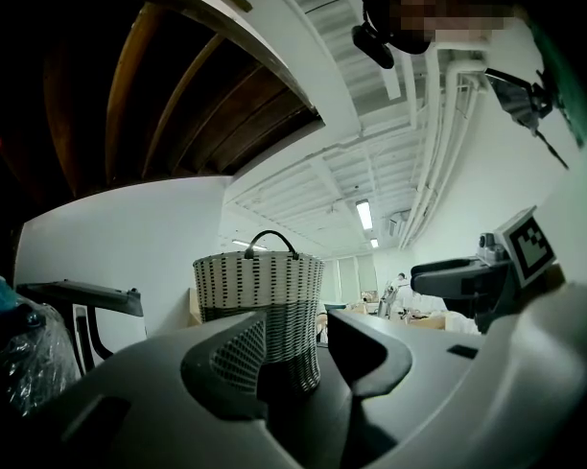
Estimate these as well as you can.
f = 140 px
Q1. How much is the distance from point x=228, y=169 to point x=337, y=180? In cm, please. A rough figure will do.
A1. 153 cm

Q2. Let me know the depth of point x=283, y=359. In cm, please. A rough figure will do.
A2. 29 cm

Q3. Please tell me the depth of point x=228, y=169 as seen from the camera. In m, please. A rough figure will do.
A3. 1.69 m

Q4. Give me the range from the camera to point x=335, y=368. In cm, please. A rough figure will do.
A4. 41 cm

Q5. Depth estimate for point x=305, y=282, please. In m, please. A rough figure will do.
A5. 0.39 m

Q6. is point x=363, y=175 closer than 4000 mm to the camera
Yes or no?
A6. yes

